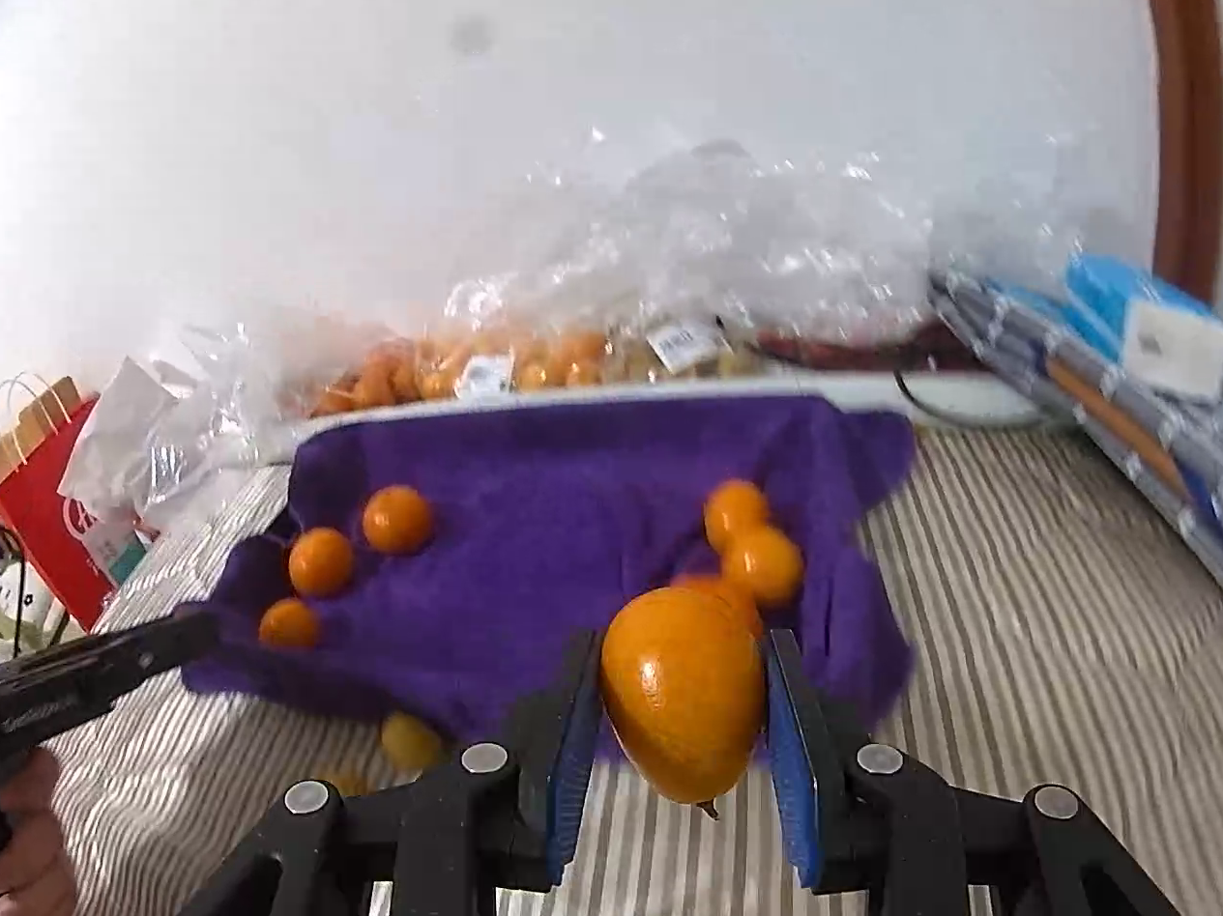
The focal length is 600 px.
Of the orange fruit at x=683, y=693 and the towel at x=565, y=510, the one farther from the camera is the towel.
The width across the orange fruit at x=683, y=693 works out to 0.03 m.
